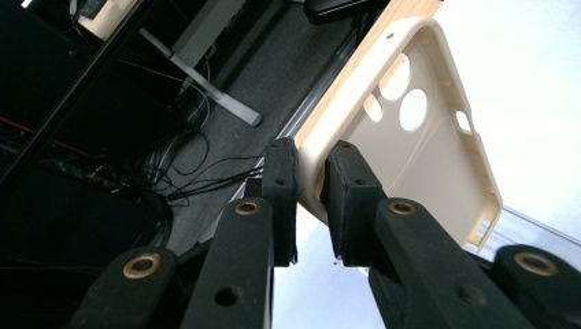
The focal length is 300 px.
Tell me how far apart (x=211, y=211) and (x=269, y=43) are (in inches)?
37.82

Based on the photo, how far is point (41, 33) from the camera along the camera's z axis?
3.490 feet

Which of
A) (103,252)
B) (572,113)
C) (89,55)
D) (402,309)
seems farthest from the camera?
(103,252)

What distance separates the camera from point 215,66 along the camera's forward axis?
182.8 centimetres

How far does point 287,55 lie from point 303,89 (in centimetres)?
27.8

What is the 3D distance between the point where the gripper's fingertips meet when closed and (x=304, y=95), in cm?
127.3

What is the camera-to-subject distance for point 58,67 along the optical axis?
116.3 cm

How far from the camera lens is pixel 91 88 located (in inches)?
30.49

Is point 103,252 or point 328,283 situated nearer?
point 328,283

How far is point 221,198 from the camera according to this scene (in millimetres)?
1365

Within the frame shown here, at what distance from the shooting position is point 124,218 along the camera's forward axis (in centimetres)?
130.4

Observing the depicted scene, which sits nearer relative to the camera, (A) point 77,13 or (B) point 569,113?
(B) point 569,113

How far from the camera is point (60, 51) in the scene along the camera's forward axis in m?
1.12

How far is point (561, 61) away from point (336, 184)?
0.34m

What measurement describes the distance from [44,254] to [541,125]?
4.776 ft

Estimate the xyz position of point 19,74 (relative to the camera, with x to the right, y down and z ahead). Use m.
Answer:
(-1.048, -0.349, 1.144)

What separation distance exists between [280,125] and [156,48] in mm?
642

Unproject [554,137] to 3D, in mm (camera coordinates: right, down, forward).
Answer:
(241, -25, 269)

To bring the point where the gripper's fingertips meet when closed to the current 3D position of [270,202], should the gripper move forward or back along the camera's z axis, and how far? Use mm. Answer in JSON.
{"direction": "back", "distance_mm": 29}

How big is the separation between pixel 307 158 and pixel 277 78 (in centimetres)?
144.7

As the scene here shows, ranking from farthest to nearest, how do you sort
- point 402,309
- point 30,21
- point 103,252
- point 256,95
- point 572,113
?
point 256,95, point 103,252, point 30,21, point 572,113, point 402,309

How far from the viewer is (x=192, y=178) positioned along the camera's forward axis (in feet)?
4.95

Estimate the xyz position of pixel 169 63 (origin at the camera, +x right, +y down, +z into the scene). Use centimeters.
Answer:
(-62.0, -51.7, 151.7)

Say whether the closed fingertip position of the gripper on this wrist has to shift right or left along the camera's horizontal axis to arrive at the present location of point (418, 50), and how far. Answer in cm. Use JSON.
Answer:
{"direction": "right", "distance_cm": 4.6}

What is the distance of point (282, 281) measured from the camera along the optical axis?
1.144 ft

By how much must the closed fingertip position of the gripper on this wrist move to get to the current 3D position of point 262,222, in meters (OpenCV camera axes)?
(-0.016, 0.012, -0.041)

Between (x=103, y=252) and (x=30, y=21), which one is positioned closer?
(x=30, y=21)
